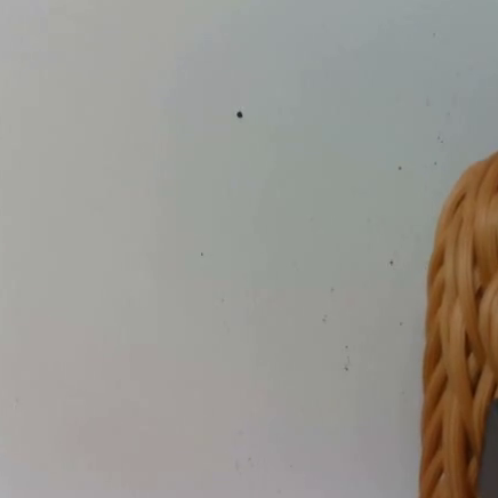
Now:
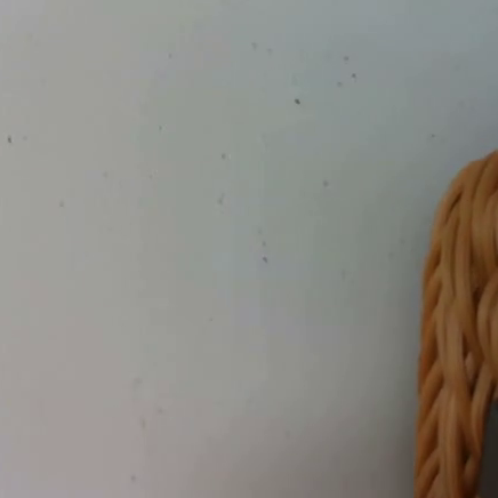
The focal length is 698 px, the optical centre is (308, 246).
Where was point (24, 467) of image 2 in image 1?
[164, 485]
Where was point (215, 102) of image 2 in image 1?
[343, 254]
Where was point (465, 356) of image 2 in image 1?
moved
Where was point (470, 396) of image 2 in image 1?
moved
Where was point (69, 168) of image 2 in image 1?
[240, 281]
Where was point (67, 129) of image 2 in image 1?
[245, 256]
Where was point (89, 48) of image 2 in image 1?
[270, 206]
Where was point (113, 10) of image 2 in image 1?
[290, 184]
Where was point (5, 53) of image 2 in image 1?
[219, 201]
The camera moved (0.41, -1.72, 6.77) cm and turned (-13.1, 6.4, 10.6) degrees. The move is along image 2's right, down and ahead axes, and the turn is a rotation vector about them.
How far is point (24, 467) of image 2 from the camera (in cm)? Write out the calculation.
In image 1: (164, 485)
Lens distortion: small
Corrected for the turn = (164, 485) rotated by (13.1, -6.4, -10.6) degrees = (122, 350)
Shift in y = 350 - 467 = -117 px
Pixels from centre = 350 - 246 = 104 px
Depth = (focal length * move down - pixels from centre * move ahead) / shift = (698 * (-1.72) - 104 * 6.77) / (-117) = (-1200.56 - 704.08) / (-117) = -1904.64 / (-117) = 16.3 cm
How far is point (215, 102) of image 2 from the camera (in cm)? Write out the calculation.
In image 1: (343, 254)
Lens distortion: small
Corrected for the turn = (343, 254) rotated by (13.1, -6.4, -10.6) degrees = (251, 93)
Shift in x = 251 - 215 = 36 px
Pixels from centre = 251 - 308 = -57 px
Depth = (focal length * move right - pixels from centre * move ahead) / shift = (698 * 0.41 - (-57) * 6.77) / 36 = (286.18 - (-385.89)) / 36 = 672.07 / 36 = 18.7 cm
